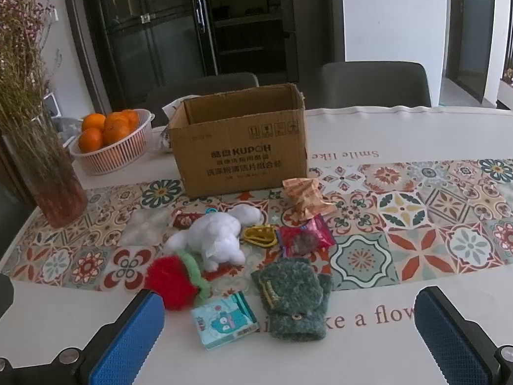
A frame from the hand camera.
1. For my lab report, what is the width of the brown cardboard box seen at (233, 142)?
Close to 22.9 centimeters.
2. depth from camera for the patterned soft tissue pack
About 33.6 centimeters.
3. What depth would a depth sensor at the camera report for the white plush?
Roughly 40.3 centimeters from the viewpoint.
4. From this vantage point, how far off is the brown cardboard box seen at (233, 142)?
Close to 49.3 centimeters.
